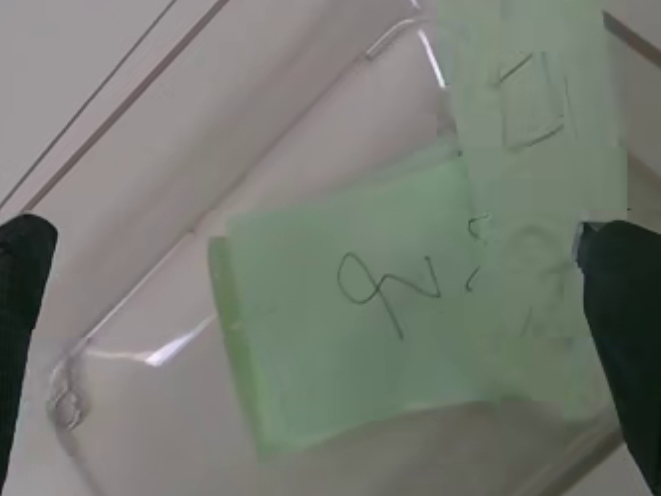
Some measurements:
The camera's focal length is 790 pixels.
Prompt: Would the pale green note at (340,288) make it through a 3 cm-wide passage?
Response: Nope.

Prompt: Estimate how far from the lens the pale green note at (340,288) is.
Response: 16.4 cm.

